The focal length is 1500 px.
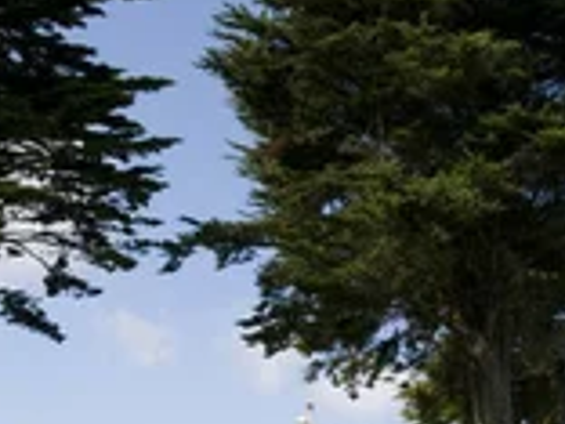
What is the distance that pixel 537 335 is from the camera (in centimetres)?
2456

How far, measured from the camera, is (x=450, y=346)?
82.1ft

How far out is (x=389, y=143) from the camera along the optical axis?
923 inches

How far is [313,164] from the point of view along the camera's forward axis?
81.6 ft

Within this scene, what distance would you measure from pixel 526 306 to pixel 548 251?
3.81 ft

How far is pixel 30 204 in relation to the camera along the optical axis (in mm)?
22110

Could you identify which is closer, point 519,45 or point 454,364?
point 519,45

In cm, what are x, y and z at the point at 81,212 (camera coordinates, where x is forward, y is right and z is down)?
(2315, -307, 1)

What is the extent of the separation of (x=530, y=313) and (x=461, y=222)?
3.21m

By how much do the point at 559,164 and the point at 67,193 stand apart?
24.2 feet

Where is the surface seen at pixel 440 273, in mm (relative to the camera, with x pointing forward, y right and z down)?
(22510, 2389, 932)

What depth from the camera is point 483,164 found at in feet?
68.8

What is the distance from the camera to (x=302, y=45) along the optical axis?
23.4m

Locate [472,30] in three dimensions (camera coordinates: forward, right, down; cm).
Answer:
(2329, 297, -282)

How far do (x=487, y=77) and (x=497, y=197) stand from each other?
1.85 meters

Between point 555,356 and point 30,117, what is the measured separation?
32.4 feet

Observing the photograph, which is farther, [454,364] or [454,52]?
[454,364]

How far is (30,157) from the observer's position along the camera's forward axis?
22.0 m

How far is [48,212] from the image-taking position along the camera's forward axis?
23008 mm

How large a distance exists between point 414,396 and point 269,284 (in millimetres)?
5889
